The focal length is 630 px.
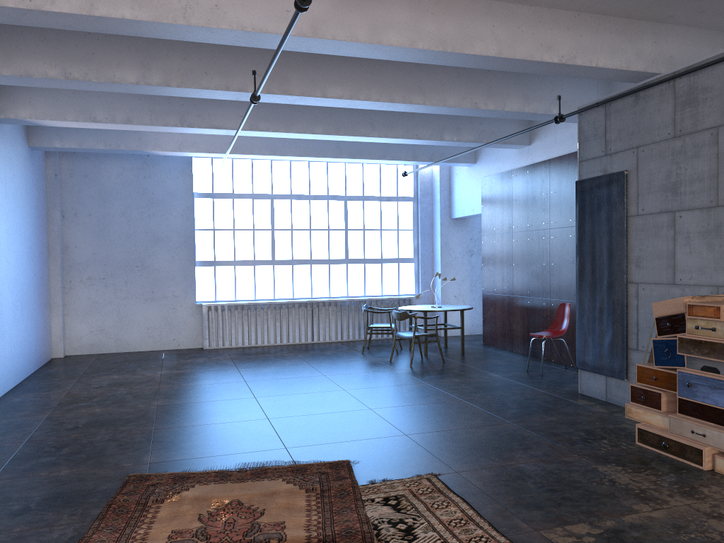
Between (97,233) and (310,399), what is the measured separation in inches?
253

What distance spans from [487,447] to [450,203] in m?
8.53

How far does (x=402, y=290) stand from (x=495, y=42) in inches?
321

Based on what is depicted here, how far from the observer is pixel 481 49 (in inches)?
225

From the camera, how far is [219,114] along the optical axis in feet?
28.4

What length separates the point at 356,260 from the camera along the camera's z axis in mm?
13161

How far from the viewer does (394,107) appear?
7606 millimetres

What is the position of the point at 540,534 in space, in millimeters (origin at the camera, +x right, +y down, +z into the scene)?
(880, 1440, 3622)

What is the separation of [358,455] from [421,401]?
205 cm

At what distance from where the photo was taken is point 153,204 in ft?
38.5

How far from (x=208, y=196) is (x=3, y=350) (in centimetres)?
509

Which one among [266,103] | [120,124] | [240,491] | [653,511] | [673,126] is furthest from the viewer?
[266,103]

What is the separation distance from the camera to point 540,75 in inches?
315

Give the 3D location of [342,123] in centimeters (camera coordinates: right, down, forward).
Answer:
(-68, -238, 922)

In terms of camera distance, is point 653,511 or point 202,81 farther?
point 202,81

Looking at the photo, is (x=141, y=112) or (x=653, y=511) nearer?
(x=653, y=511)

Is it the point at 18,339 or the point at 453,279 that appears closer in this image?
the point at 18,339

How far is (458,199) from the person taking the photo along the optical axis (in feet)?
42.3

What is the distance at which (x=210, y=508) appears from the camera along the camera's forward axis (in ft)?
13.2

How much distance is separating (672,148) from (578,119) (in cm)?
157

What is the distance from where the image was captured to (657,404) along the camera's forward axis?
5298 mm

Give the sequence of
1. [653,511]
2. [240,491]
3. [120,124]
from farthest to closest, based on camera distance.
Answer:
[120,124] > [240,491] > [653,511]

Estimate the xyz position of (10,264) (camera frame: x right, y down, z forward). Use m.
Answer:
(-5.08, -0.28, 8.43)
